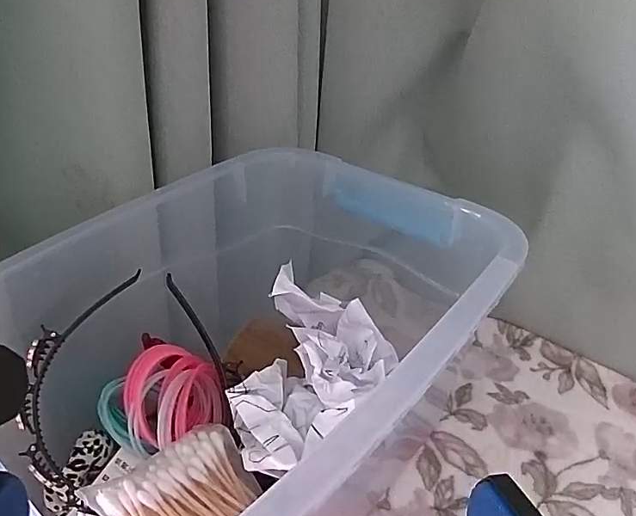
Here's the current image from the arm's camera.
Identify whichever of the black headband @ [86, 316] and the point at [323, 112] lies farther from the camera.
the point at [323, 112]
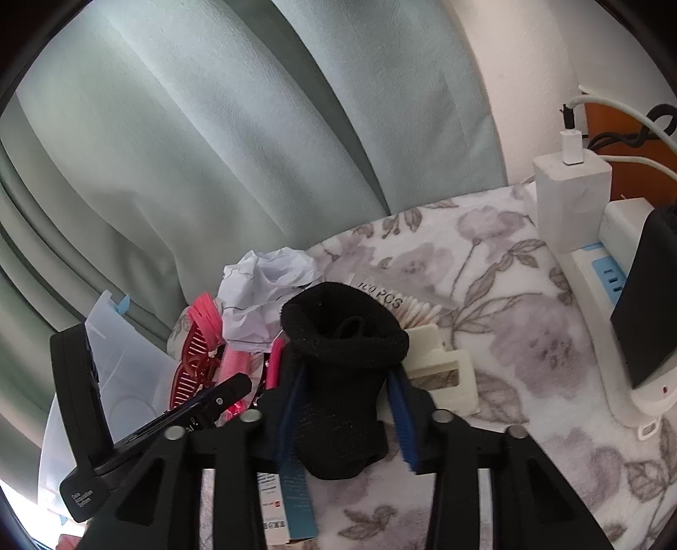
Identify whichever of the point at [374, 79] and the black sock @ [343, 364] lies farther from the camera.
the point at [374, 79]
